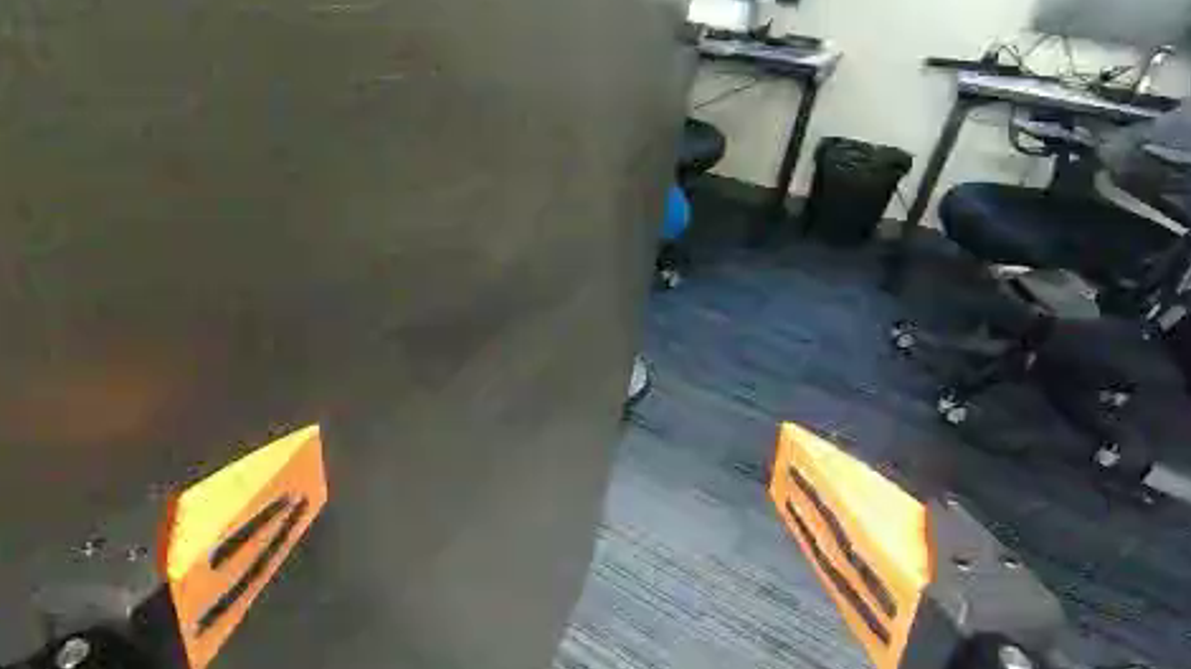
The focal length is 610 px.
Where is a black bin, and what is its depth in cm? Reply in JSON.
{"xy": [857, 188], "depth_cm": 256.1}
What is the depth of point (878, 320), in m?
2.07
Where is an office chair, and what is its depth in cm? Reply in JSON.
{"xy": [1070, 226], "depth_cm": 146.2}
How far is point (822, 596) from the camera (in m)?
1.14
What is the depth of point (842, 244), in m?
2.64
